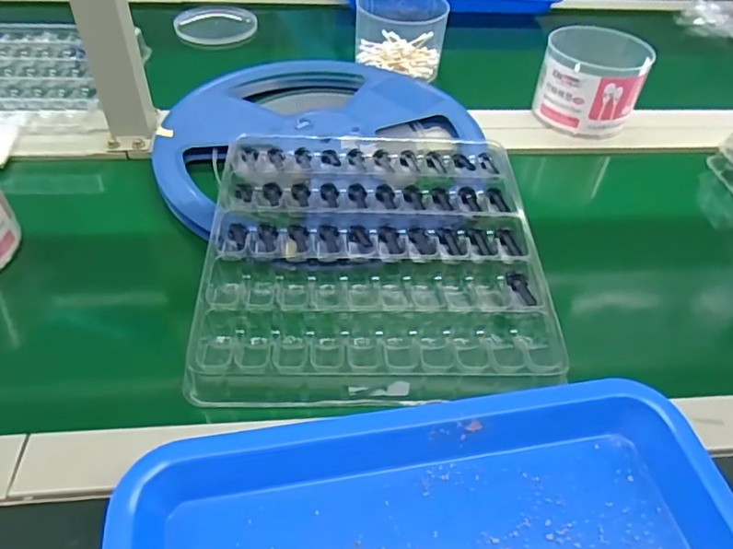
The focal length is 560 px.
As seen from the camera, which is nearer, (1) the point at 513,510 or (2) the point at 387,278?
(1) the point at 513,510

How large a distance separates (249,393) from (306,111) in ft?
1.09

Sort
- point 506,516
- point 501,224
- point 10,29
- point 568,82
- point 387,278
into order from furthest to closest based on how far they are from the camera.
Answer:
point 10,29
point 568,82
point 501,224
point 387,278
point 506,516

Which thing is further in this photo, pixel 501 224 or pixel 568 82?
pixel 568 82

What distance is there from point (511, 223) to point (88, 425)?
0.46m

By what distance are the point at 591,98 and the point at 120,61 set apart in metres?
0.46

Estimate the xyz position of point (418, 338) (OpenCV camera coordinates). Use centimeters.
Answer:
(3.7, 4.5, 39.6)

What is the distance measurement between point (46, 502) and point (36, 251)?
0.904 feet

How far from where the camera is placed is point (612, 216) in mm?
715

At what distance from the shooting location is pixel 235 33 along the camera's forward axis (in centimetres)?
78.0

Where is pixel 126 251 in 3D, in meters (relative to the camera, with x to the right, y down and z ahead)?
(-0.249, -0.024, 0.584)

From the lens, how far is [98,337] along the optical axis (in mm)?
572

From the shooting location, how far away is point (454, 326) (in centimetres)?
40.1

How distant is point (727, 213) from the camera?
59.0 cm

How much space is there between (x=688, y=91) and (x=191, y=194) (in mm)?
851

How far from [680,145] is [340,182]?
387 mm

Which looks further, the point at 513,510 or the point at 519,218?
the point at 519,218

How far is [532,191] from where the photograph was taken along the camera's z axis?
0.72 m

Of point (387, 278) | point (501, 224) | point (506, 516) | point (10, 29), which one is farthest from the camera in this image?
point (10, 29)

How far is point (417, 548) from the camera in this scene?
307 millimetres

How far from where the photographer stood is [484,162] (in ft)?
1.67

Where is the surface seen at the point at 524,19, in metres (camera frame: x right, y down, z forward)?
(0.248, -0.399, 0.880)

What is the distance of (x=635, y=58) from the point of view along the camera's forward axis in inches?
23.75
